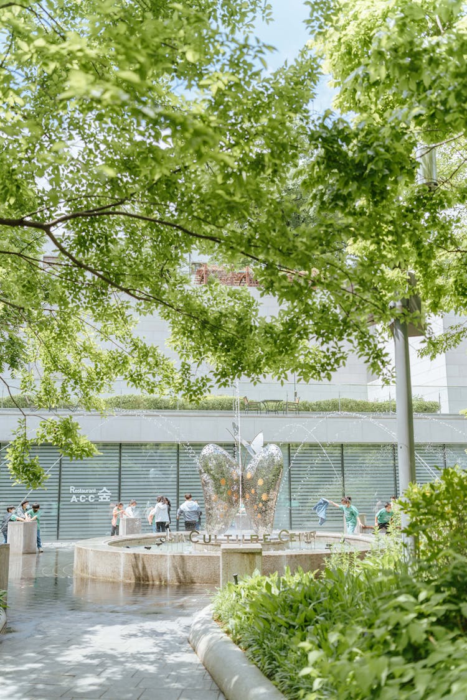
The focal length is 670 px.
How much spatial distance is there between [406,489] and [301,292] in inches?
96.3

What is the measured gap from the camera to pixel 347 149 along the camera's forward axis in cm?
579

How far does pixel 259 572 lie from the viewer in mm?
8203

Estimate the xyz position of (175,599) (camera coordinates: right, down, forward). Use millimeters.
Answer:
(-1027, 4404, 11906)

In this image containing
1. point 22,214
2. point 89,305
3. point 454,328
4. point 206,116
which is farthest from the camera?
point 454,328

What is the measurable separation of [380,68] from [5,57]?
2.98 m

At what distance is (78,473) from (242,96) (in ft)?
72.8

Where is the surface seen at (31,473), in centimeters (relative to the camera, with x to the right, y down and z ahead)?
(-298, 182, 997)

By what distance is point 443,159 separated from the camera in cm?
1516

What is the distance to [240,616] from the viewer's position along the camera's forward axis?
6895 millimetres

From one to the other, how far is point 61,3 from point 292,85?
2.20m

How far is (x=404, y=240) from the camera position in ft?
20.8

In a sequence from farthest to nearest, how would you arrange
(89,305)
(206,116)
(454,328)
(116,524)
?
(116,524) → (454,328) → (89,305) → (206,116)

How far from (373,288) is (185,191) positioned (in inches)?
78.5

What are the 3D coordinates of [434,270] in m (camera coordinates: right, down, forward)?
(2.51, -1.00, 8.43)

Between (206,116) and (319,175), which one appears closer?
(206,116)

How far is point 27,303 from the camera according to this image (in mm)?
8625

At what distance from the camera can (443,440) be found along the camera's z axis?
89.2 ft

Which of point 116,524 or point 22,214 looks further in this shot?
point 116,524

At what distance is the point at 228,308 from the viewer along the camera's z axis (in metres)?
8.30

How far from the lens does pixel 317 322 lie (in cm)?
626

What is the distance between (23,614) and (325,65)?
356 inches
